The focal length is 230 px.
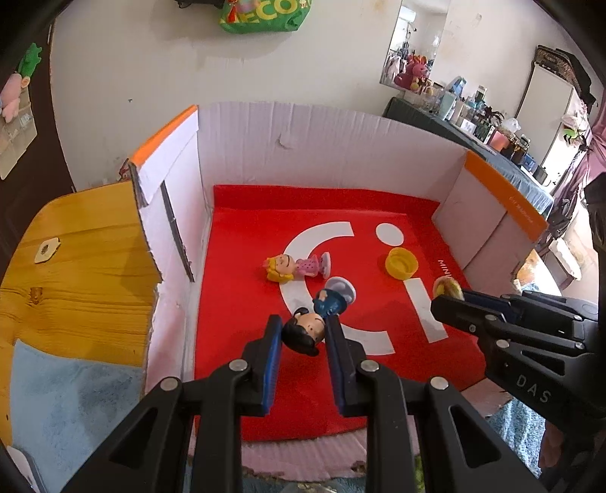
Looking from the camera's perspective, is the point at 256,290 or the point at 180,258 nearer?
the point at 180,258

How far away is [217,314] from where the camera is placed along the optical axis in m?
0.15

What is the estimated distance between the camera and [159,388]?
0.06m

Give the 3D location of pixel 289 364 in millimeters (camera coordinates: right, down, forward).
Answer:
(-8, 63, 135)

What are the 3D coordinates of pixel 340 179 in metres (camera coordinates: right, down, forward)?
(0.036, -0.081, 0.215)

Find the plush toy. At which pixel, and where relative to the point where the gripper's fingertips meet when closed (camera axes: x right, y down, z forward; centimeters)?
[447, 286], offset (9.8, -1.9, 0.6)

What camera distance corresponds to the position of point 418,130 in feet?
0.58

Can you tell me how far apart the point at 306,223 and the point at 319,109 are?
10.8cm

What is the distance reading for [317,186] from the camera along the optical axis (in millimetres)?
216

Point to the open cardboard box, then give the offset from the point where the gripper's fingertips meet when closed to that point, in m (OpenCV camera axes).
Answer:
[287,125], offset (-0.013, -0.149, 0.038)

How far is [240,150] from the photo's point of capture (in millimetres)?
176

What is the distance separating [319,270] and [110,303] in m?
0.18

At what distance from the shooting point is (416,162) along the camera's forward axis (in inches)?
8.02

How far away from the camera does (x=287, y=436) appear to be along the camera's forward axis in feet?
0.34

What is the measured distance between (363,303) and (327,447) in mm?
108

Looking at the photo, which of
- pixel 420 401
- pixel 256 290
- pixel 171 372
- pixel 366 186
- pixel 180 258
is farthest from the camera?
pixel 366 186

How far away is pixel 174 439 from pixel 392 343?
149 millimetres

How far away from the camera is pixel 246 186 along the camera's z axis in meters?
0.20

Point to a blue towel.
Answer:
[72, 398]

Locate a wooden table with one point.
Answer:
(72, 273)

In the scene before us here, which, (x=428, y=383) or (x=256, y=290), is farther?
(x=256, y=290)

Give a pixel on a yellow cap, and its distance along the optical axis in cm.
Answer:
(400, 264), 19.7 cm
